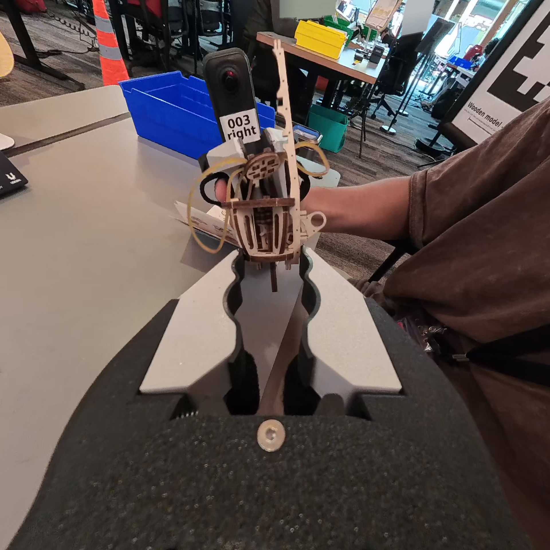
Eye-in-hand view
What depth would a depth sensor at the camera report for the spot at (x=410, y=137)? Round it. About 339cm
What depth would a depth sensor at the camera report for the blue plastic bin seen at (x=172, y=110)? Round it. About 48cm
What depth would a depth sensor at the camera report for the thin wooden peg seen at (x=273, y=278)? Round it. About 16cm
